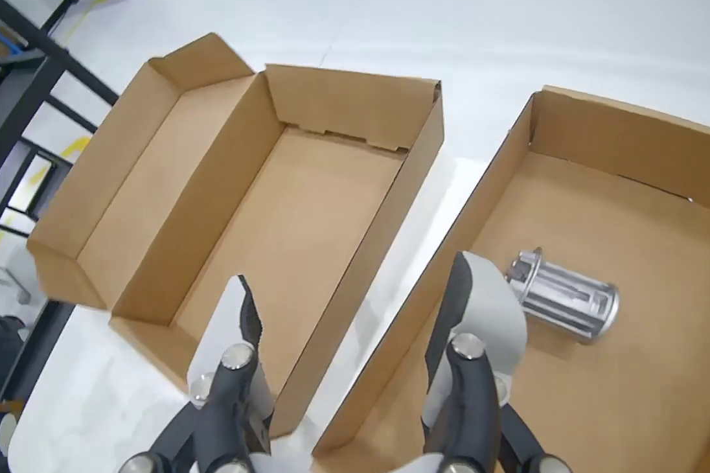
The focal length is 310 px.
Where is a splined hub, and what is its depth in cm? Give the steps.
Location: (568, 303)
Opposite edges: (547, 321), (573, 271)
Apparent span = sqrt((573 - 547)**2 + (321 - 271)**2) = 56 px
Real span ~ 3.9 cm
Distance from the camera = focal length * real span / apparent span = 310 * 3.9 / 56 = 21.6 cm
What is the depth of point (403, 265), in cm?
29.9
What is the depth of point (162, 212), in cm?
35.9
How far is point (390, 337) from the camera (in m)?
0.234
